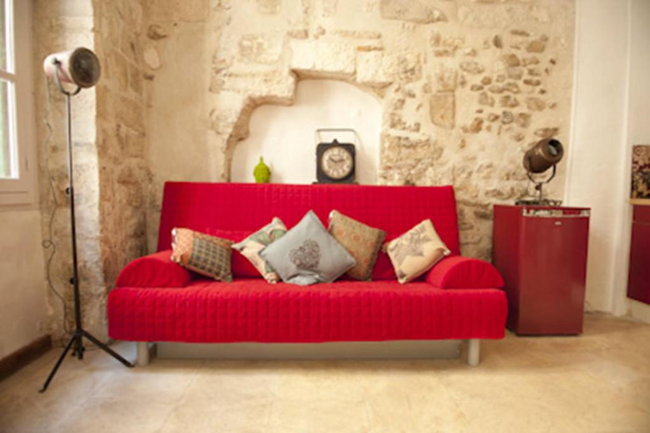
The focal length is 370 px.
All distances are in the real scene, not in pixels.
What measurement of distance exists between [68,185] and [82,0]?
3.54 ft

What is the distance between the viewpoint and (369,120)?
304 cm

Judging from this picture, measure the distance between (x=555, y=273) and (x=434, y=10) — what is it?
2123mm

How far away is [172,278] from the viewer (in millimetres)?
2061

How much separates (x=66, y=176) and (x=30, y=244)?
1.42 feet

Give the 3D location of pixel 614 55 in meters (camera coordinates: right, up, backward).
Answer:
(2.28, 1.26, -2.94)

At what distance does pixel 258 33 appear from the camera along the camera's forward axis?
9.33 ft

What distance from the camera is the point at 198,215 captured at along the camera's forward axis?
105 inches

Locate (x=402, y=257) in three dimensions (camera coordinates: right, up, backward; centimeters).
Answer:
(49, -26, -238)

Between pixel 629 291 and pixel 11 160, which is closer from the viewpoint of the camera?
pixel 11 160

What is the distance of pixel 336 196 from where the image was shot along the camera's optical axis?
107 inches

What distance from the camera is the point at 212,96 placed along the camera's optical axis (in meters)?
2.88

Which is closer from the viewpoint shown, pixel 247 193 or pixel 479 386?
pixel 479 386

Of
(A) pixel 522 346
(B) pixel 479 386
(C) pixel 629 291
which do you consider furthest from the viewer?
(C) pixel 629 291

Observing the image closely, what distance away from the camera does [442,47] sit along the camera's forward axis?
114 inches

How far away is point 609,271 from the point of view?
3037mm

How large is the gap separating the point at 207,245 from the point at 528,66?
2.78 metres

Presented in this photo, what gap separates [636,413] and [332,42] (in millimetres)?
2837

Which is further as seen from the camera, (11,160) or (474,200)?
(474,200)

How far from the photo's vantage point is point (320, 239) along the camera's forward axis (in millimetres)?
2324

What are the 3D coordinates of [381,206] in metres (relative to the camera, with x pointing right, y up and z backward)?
(0.41, 0.08, -2.71)

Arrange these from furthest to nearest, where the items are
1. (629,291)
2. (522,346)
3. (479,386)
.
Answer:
(629,291) → (522,346) → (479,386)

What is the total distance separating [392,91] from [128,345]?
2.57m
